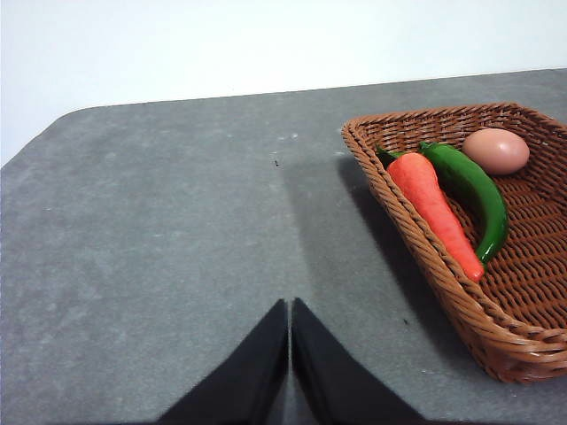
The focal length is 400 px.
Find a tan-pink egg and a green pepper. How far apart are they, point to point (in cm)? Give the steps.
Tan-pink egg: at (500, 152), depth ~ 37.8 cm
Green pepper: at (463, 179), depth ~ 34.7 cm
Difference in the image plane ~ 5.5 cm
Depth difference = 37.8 - 34.7 = 3.1 cm
Straight-line distance = sqrt(difference in the image plane**2 + depth difference**2) = sqrt(5.5**2 + 3.1**2) = 6.3 cm
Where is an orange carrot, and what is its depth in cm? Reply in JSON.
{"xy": [412, 172], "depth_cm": 33.8}
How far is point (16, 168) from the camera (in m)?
0.514
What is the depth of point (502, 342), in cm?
17.9
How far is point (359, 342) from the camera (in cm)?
25.8
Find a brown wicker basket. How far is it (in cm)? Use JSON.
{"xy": [508, 316], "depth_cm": 18.5}
